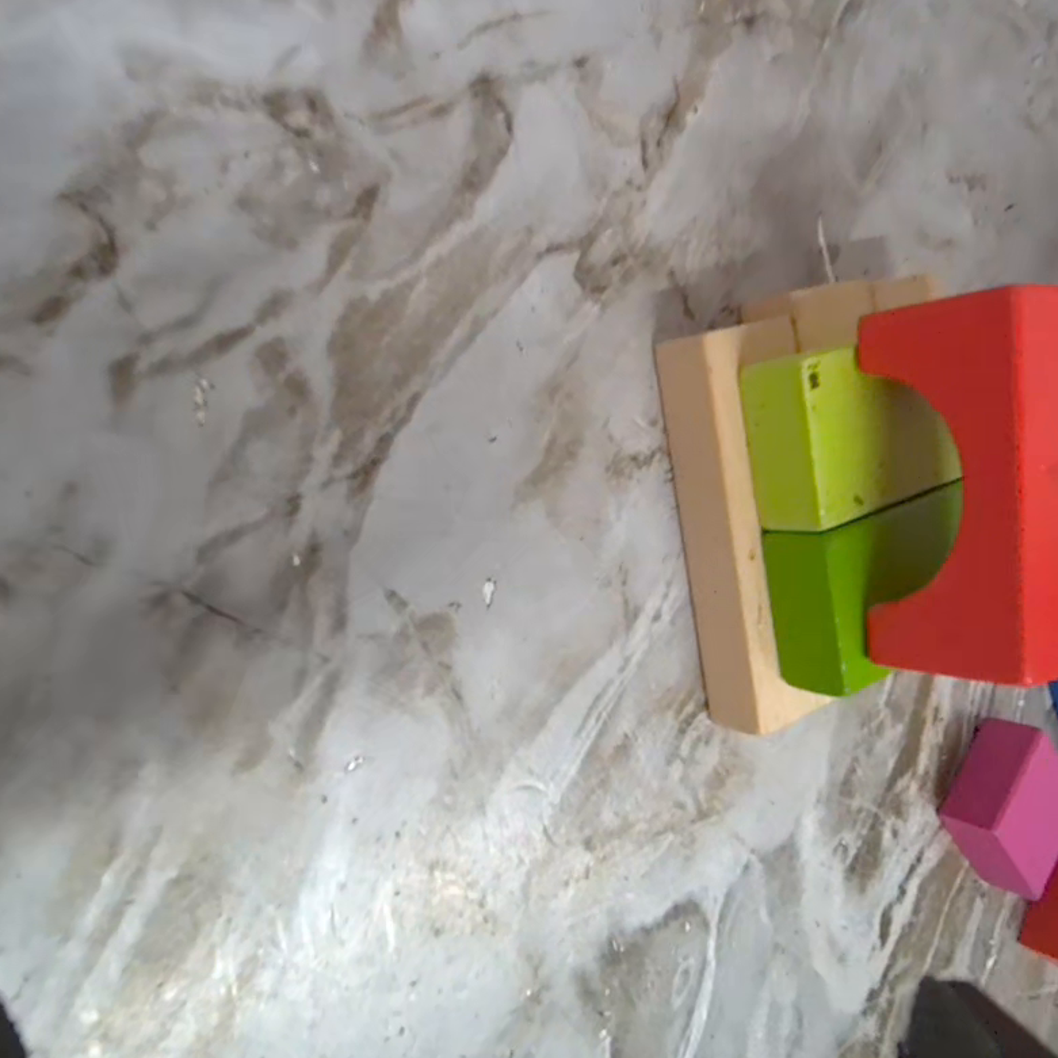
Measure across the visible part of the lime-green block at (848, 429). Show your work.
True size: about 2.9 cm
Opposite edges: (835, 348), (863, 515)
Apparent size = sqrt((863 - 835)^2 + (515 - 348)^2) = 169 px
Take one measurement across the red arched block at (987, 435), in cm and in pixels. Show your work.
True size: about 5.9 cm
Opposite edges: (985, 292), (991, 681)
Apparent size = sqrt((991 - 985)^2 + (681 - 292)^2) = 389 px
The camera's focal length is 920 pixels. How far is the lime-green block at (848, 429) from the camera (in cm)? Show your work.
Depth = focal length * true size / apparent size = 920 * 2.9 / 169 = 15.8 cm
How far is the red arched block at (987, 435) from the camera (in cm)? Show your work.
Depth = focal length * true size / apparent size = 920 * 5.9 / 389 = 14.0 cm
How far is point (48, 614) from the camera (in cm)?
13.0
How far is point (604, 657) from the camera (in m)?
0.179
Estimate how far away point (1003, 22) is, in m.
0.238
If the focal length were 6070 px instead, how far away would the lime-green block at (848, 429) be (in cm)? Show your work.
Depth = focal length * true size / apparent size = 6070 * 2.9 / 169 = 104.2 cm
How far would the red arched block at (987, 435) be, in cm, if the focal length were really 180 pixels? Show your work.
Depth = focal length * true size / apparent size = 180 * 5.9 / 389 = 2.7 cm
